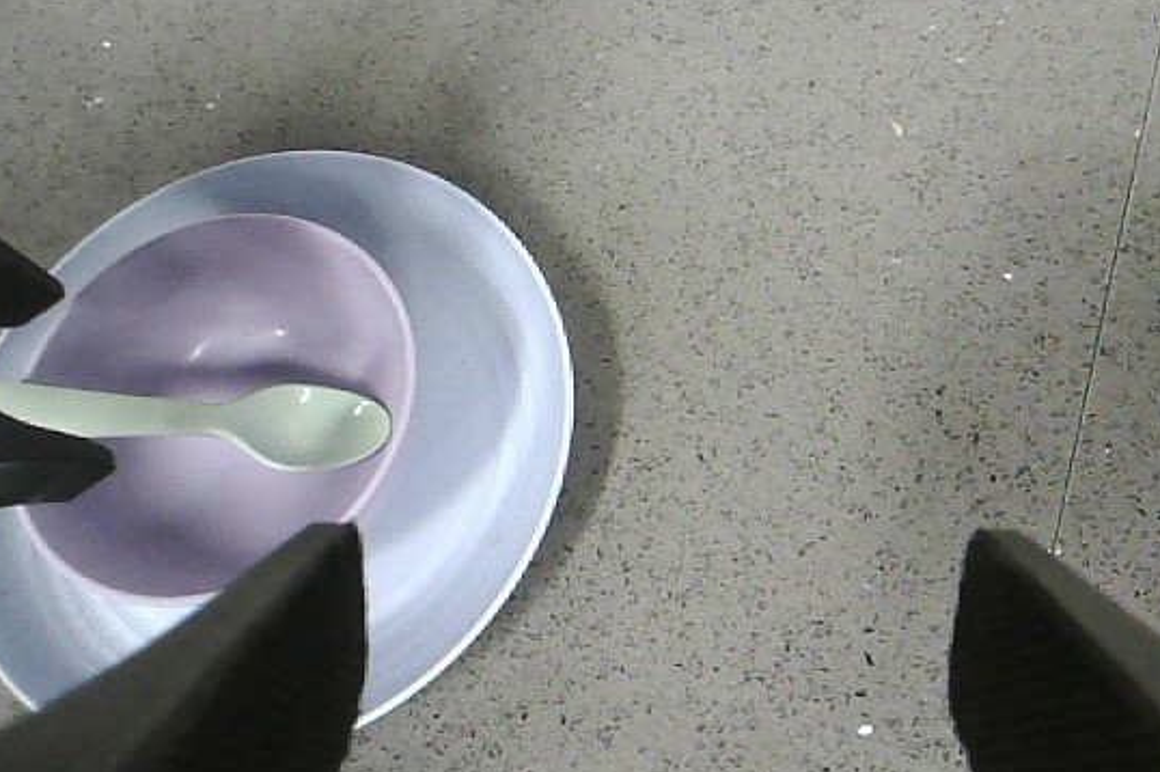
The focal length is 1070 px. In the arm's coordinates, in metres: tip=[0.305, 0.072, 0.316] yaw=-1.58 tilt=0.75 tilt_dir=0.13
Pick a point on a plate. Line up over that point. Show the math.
Plate: at (456, 520)
Where the gripper would land: (749, 705)
Offset right in the picture ≈ -0.101 m
Offset up in the picture ≈ 0.060 m
Picture right, in the arm's axes = (cos(yaw), sin(yaw)) = (cos(-1.58), sin(-1.58)) = (-0.009, -1.000)
Picture up, in the arm's axes = (-sin(yaw), cos(yaw)) = (1.000, -0.009)
Move = offset right × picture right + offset up × picture up = -0.101 × (-0.009, -1.000) + 0.060 × (1.000, -0.009) = (0.061, 0.100) m
Target = tip + move = (0.305, 0.072) + (0.061, 0.100) = (0.366, 0.172) m
Length of the move = √(0.061² + 0.100²) = 0.117 m
Lined up before moving (within 0.02 m)? 0.117 ≥ 0.02, so no
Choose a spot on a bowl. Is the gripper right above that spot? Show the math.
Bowl: at (225, 307)
Where the gripper would land: (749, 705)
Offset right in the picture ≈ -0.188 m
Offset up in the picture ≈ 0.137 m
Picture right, in the arm's axes = (cos(yaw), sin(yaw)) = (cos(-1.58), sin(-1.58)) = (-0.009, -1.000)
Picture up, in the arm's axes = (-sin(yaw), cos(yaw)) = (1.000, -0.009)
Move = offset right × picture right + offset up × picture up = -0.188 × (-0.009, -1.000) + 0.137 × (1.000, -0.009) = (0.139, 0.187) m
Target = tip + move = (0.305, 0.072) + (0.139, 0.187) = (0.444, 0.259) m
Length of the move = √(0.139² + 0.187²) = 0.233 m
Lined up (within 0.02 m)? 0.233 ≥ 0.02, so no
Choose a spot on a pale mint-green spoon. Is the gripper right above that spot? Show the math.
Pale mint-green spoon: at (292, 425)
Where the gripper would land: (749, 705)
Offset right in the picture ≈ -0.157 m
Offset up in the picture ≈ 0.092 m
Picture right, in the arm's axes = (cos(yaw), sin(yaw)) = (cos(-1.58), sin(-1.58)) = (-0.009, -1.000)
Picture up, in the arm's axes = (-sin(yaw), cos(yaw)) = (1.000, -0.009)
Move = offset right × picture right + offset up × picture up = -0.157 × (-0.009, -1.000) + 0.092 × (1.000, -0.009) = (0.093, 0.156) m
Target = tip + move = (0.305, 0.072) + (0.093, 0.156) = (0.398, 0.228) m
Length of the move = √(0.093² + 0.156²) = 0.182 m
Lined up (within 0.02 m)? 0.182 ≥ 0.02, so no
